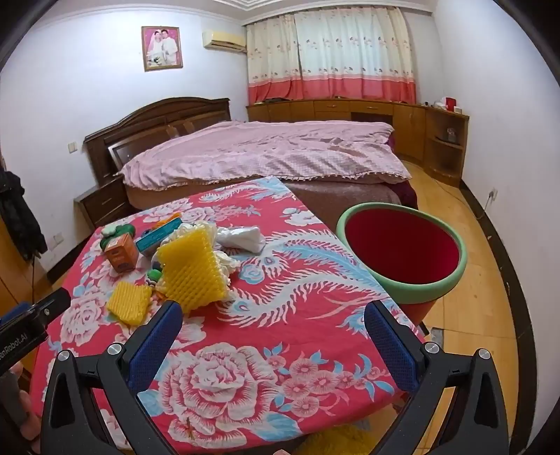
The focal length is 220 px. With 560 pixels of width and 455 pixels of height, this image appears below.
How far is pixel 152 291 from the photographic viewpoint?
0.266 metres

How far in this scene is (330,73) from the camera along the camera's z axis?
246.6cm

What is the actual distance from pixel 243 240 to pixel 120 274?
23.5cm

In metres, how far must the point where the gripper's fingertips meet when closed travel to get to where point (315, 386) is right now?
0.096

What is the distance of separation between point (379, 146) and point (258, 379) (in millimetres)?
899

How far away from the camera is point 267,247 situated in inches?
12.53

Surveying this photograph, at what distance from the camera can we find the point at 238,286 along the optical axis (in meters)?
0.261

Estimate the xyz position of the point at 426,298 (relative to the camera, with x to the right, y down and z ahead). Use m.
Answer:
(0.207, 0.081, 0.237)

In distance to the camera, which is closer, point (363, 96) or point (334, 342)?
point (334, 342)

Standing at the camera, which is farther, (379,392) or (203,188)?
(203,188)

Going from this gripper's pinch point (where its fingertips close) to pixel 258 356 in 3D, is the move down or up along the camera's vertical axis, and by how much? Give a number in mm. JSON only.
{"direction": "down", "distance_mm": 73}

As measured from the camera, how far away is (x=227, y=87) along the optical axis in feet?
8.548

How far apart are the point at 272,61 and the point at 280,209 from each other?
3.556m

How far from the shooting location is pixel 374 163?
686 millimetres

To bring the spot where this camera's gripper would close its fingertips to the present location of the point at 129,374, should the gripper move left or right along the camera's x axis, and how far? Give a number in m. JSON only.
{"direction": "left", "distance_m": 0.051}

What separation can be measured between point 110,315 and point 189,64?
9.797 ft

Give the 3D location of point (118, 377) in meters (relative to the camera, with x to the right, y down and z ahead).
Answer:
(-0.050, 0.044, 0.044)

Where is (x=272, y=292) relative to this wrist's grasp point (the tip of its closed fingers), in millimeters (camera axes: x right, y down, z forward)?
(-4, 25, 118)

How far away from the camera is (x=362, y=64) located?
7.116 ft

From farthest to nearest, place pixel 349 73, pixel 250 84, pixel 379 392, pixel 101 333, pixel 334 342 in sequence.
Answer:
pixel 250 84, pixel 349 73, pixel 101 333, pixel 334 342, pixel 379 392

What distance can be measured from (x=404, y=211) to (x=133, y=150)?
2176mm

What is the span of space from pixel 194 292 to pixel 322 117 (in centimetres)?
314.2

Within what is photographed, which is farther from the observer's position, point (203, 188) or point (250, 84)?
point (250, 84)

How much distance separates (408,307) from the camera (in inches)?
10.38

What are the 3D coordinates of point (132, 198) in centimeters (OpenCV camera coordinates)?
(-114.1, -32.7, 144.2)

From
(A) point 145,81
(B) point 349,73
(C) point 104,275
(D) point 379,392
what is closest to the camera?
(D) point 379,392

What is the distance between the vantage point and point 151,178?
1262 millimetres
